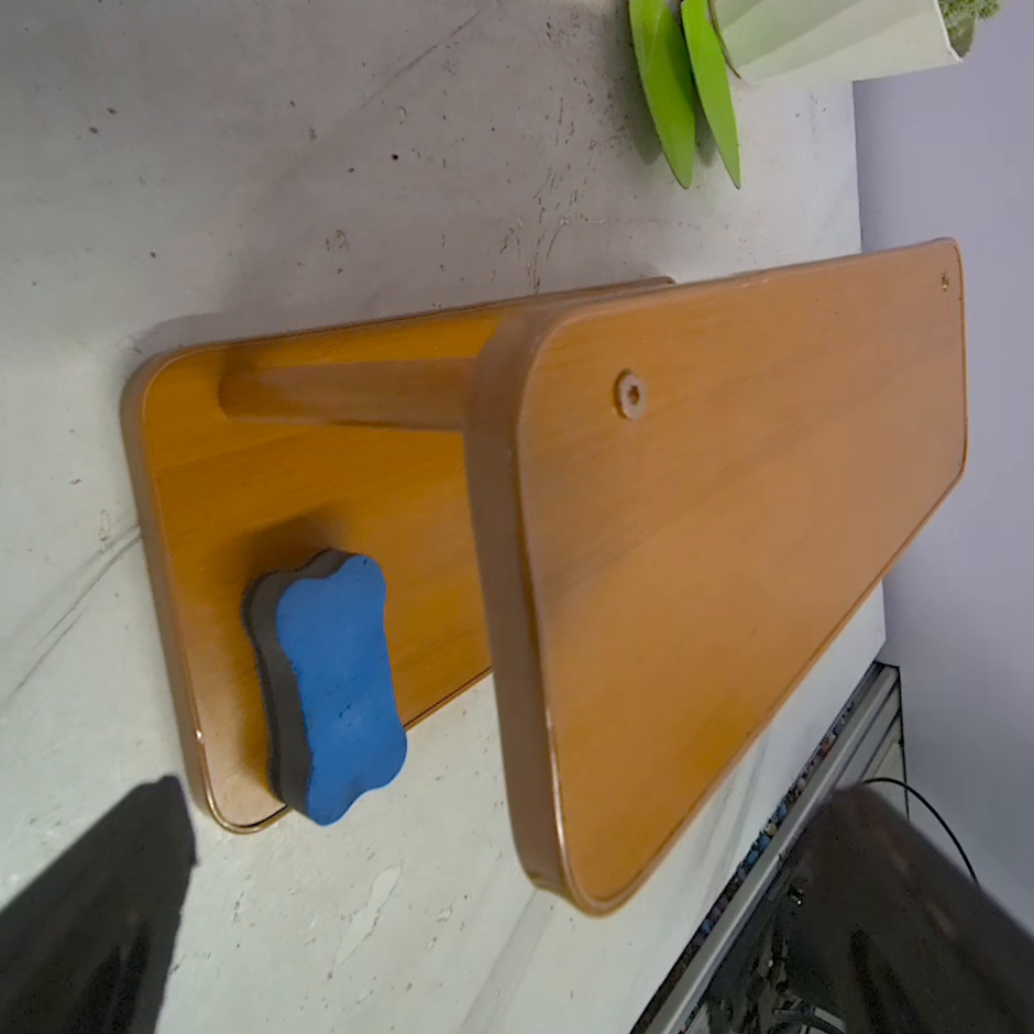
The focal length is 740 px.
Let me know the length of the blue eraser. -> 7.1 centimeters
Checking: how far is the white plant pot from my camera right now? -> 40.6 centimeters
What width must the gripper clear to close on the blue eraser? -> 3.7 centimeters
